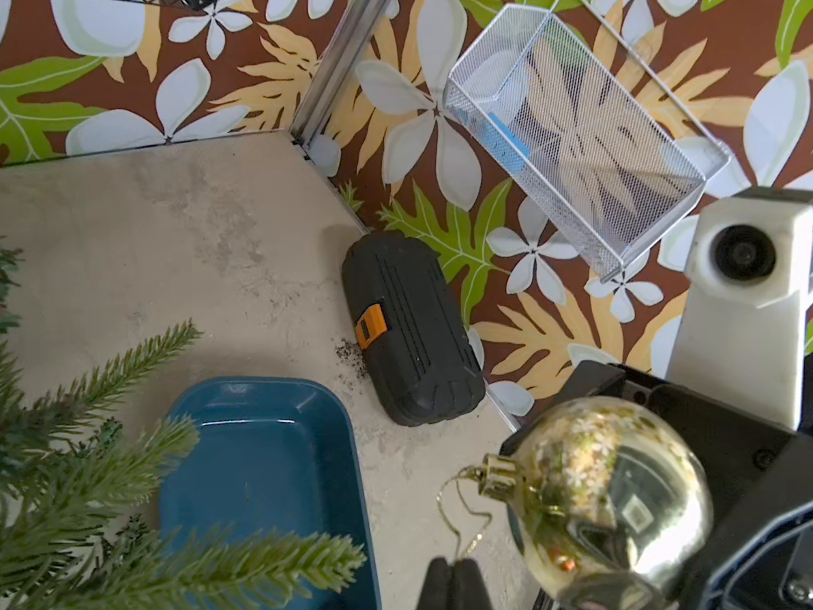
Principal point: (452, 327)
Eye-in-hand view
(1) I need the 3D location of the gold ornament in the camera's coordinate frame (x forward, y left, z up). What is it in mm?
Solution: (115, -38, -38)
